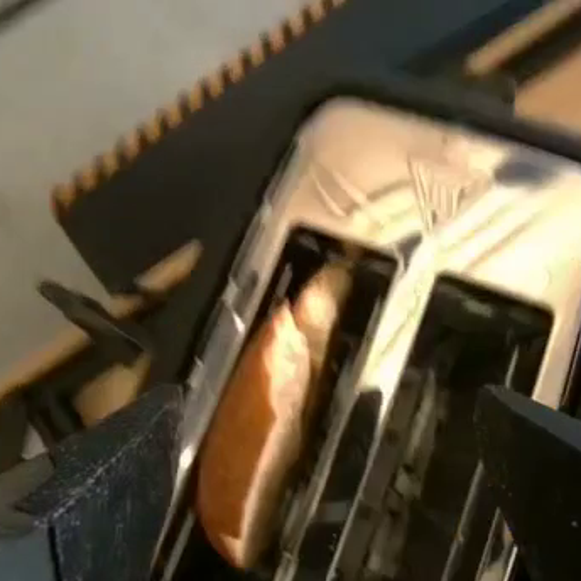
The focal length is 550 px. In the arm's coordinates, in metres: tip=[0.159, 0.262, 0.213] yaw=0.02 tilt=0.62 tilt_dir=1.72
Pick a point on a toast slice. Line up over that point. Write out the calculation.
Toast slice: pixel (264, 406)
Spot straight below the gripper: (329, 420)
Error right in the image: about -0.018 m
Error up in the image: about 0.003 m
Image right, in the arm's axes = (cos(yaw), sin(yaw)) = (cos(0.02), sin(0.02)) = (1.000, 0.020)
Image up, in the arm's axes = (-sin(yaw), cos(yaw)) = (-0.020, 1.000)
Move = error right * image right + error up * image up = -0.018 * (1.000, 0.020) + 0.003 * (-0.020, 1.000) = (-0.018, 0.003) m
New position = tip + move = (0.159, 0.262) + (-0.018, 0.003) = (0.141, 0.265) m
Distance to move = sqrt((-0.018)^2 + 0.003^2) = 0.018 m
Lined up already (within 0.02 m)? 0.018 < 0.02, so yes
